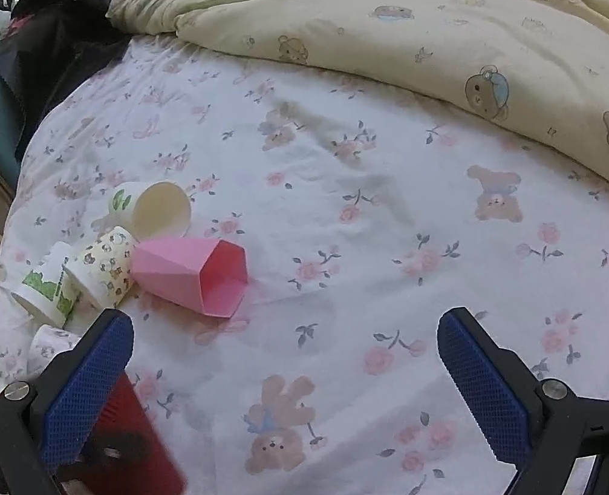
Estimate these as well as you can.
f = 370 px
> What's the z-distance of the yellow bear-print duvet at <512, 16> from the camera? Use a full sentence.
From where the picture was taken, the yellow bear-print duvet at <512, 16> is about 0.349m away.
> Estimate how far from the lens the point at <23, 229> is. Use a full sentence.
The picture puts the point at <23, 229> at a depth of 0.432m.
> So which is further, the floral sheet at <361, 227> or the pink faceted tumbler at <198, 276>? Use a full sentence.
Checking the floral sheet at <361, 227> against the pink faceted tumbler at <198, 276>, the farther from the camera turns out to be the floral sheet.
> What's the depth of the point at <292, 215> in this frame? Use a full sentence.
The estimated depth of the point at <292, 215> from the camera is 0.368m.
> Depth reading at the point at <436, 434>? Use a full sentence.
The range from the camera to the point at <436, 434> is 0.218m.
